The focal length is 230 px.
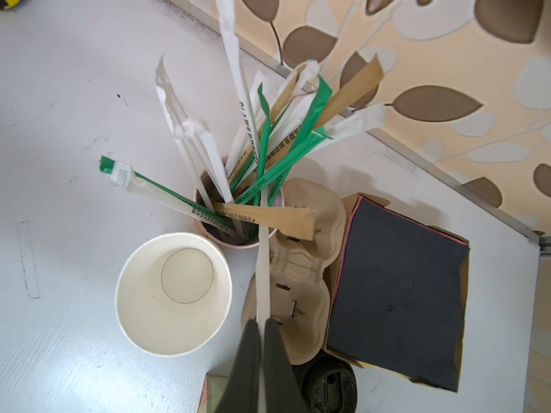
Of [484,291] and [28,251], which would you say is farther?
[484,291]

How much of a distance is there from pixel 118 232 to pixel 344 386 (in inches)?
13.85

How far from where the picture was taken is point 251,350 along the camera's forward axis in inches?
3.04

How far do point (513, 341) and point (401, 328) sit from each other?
0.297 metres

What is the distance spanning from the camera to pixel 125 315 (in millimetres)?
177

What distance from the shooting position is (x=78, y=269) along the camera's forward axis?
0.276 metres

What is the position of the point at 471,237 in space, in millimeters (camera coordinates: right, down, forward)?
(377, 57, 479)

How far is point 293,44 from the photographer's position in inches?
15.33

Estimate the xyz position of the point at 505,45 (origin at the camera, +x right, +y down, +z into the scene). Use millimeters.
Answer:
(274, -180, 295)

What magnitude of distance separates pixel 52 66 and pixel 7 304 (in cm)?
30.3

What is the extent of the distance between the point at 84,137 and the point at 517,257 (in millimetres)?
805

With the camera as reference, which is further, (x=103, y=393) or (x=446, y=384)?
(x=446, y=384)

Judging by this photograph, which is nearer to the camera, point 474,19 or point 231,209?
point 231,209

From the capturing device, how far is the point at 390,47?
0.342 metres

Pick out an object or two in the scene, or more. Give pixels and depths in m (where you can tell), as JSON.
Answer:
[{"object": "dark sheet", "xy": [398, 297], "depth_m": 0.347}, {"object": "pink holder", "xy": [216, 236]}, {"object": "white-wrapped straw", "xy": [263, 272], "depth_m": 0.114}, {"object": "cardboard box", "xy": [368, 200], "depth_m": 0.362}]

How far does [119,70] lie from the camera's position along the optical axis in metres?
0.338

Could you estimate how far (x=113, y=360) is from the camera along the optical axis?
0.890 ft

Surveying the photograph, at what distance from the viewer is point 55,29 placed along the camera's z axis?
12.61 inches
